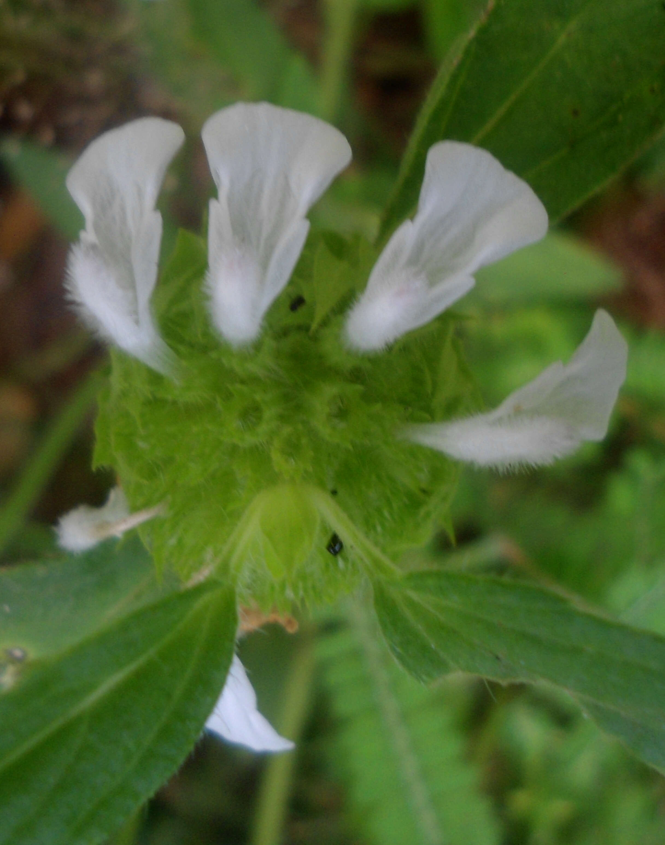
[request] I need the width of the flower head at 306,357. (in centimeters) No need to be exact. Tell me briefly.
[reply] Measured across, the flower head at 306,357 comes to 3 centimeters.
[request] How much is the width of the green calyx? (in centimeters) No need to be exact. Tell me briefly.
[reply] The green calyx has a width of 2 centimeters.
